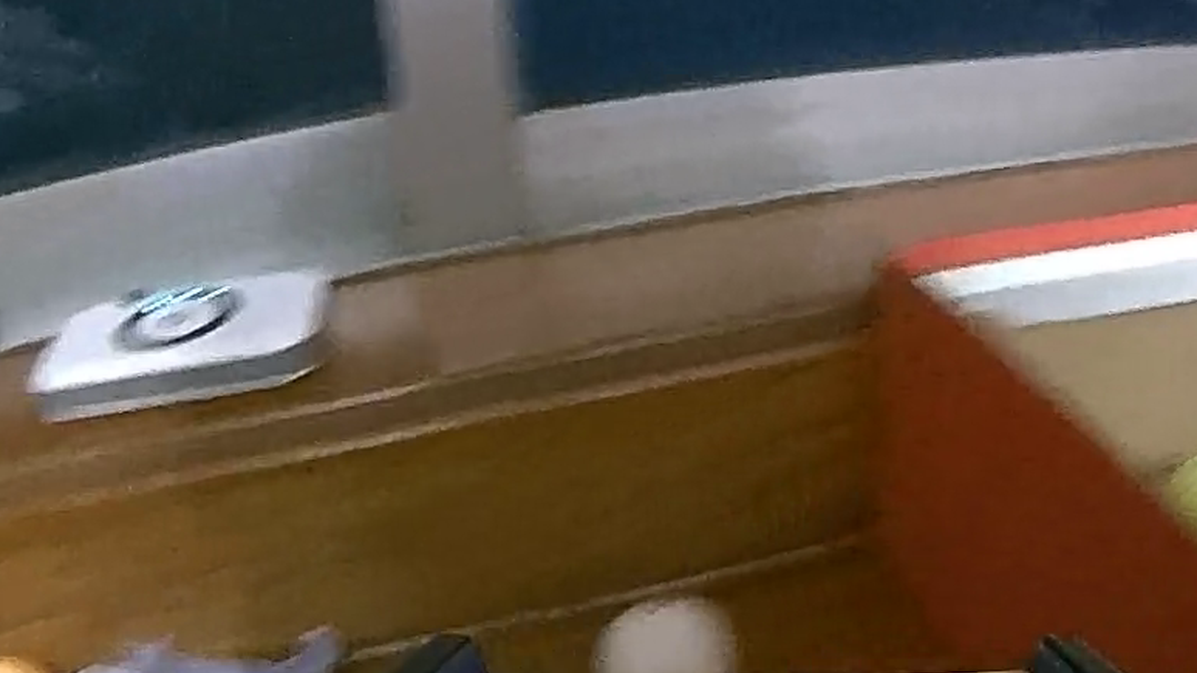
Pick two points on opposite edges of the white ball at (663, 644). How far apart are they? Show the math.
Actual span ≈ 4.3 cm
Opposite edges: (594, 662), (732, 628)
Span in the image = √((732 − 594)² + (662 − 628)²) = 142 px
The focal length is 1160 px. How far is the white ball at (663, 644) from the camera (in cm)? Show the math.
Distance = focal length × actual span ÷ span in the image = 1160 × 4.3 ÷ 142 = 35.1 cm
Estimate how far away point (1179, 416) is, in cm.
43.9
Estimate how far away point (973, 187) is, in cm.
47.8
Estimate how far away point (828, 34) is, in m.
0.461
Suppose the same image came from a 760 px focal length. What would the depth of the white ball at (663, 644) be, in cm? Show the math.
Distance = focal length × actual span ÷ span in the image = 760 × 4.3 ÷ 142 = 23.0 cm
